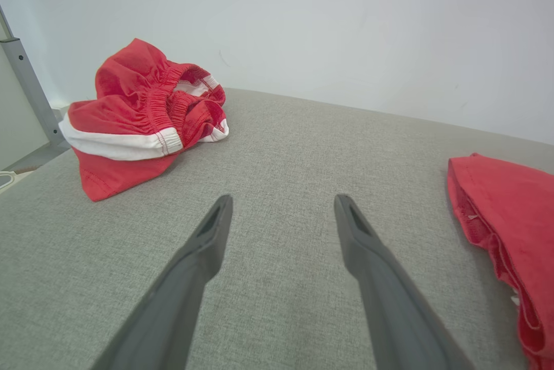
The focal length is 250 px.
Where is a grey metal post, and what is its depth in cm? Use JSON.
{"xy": [28, 87], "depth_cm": 63.5}
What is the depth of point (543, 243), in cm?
17.5
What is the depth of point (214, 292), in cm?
17.5
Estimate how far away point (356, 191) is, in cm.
24.3
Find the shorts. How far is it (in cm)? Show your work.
Pixel: (142, 118)
Endpoints: (107, 58), (168, 166)
Apparent size = √((168 − 107)² + (166 − 58)²) = 124 px
Physical size ≈ 11.7 cm
Distance = focal length × physical size / apparent size = 250 × 11.7 / 124 = 23.6 cm
